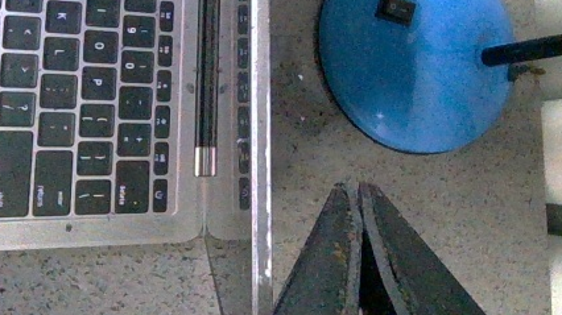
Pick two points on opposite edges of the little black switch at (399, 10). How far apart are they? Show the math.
Real span ≈ 2.0 cm
Edge pixels: (379, 4), (412, 15)
Apparent span = √((412 - 379)² + (15 - 4)²) = 35 px
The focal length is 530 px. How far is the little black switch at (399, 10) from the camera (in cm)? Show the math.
Depth = focal length × real span / apparent span = 530 × 2.0 / 35 = 30.3 cm
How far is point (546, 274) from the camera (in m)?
0.355
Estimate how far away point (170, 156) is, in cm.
27.6
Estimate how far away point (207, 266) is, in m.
0.282
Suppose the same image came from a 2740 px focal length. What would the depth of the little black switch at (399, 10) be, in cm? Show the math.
Depth = focal length × real span / apparent span = 2740 × 2.0 / 35 = 156.6 cm
